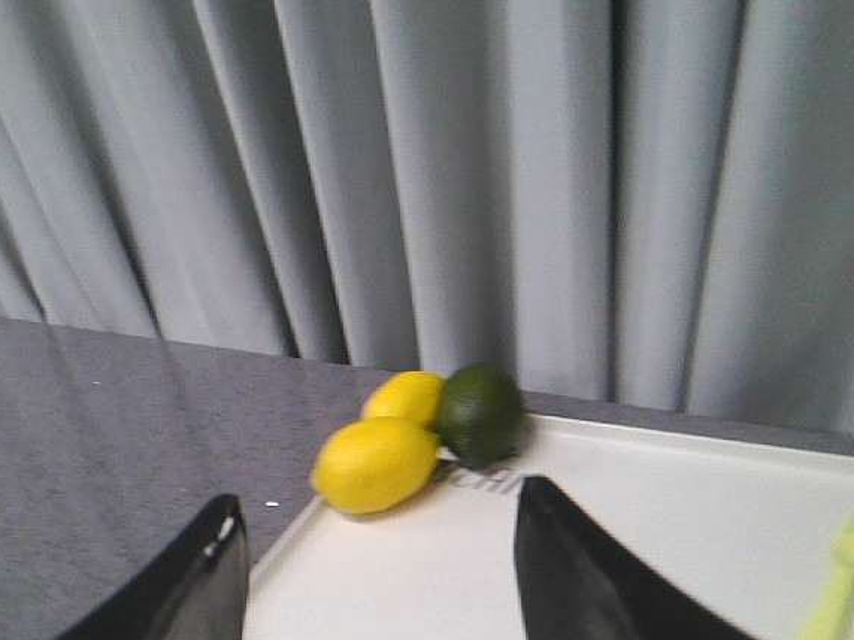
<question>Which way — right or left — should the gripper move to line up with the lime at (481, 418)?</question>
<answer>Right.</answer>
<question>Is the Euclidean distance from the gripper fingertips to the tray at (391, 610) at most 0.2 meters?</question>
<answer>No.</answer>
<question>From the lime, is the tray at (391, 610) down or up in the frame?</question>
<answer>Down.</answer>
